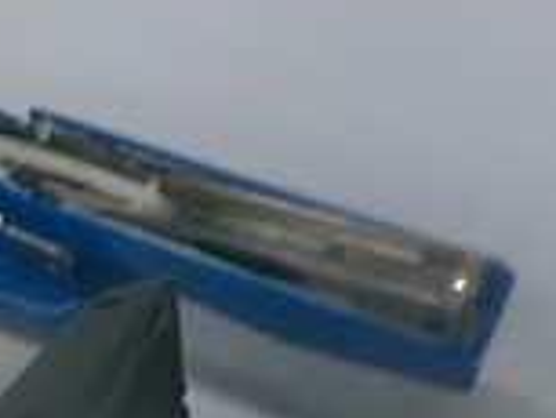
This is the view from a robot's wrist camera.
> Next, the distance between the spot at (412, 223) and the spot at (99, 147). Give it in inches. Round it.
about 3 inches
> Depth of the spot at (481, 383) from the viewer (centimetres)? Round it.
about 17 centimetres
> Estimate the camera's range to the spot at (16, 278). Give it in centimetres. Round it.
about 18 centimetres
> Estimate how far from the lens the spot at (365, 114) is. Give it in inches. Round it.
about 9 inches
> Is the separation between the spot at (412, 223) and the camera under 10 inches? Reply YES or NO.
YES
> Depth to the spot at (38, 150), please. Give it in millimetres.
about 175 millimetres
